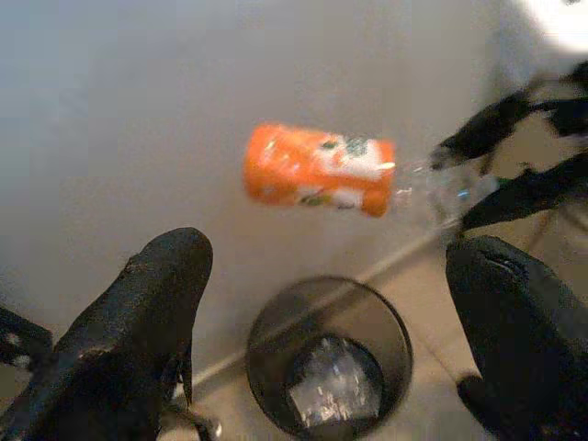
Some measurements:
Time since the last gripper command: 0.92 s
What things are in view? A bottle with an orange part and label, a dark round bin with clear plastic inside, black gripper parts, a pale wall and a tiled floor.
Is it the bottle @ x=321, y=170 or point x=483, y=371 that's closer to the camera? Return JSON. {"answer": "point x=483, y=371"}
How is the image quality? The image is blurry and grainy, with fairly dim lighting and a bright spot at the top right.
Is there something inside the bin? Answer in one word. Yes
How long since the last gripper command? 0.92 s
